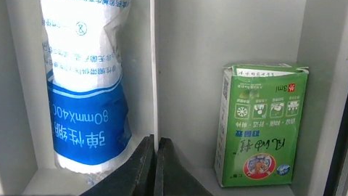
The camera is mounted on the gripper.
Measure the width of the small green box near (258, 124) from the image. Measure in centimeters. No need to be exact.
4
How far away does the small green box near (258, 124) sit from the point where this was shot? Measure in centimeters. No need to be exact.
14
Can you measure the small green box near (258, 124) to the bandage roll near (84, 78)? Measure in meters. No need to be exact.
0.08
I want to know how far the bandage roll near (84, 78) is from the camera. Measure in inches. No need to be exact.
5
